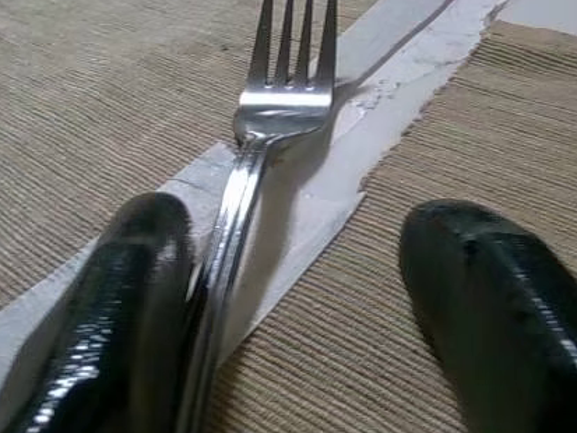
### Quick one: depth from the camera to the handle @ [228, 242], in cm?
11.2 centimeters.

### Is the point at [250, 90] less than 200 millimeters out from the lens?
Yes.

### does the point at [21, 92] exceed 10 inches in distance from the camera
No.

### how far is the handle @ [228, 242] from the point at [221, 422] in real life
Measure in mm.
35 millimeters.

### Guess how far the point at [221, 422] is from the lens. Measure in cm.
9.1 centimeters.

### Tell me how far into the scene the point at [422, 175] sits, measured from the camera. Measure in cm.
13.1 centimeters.

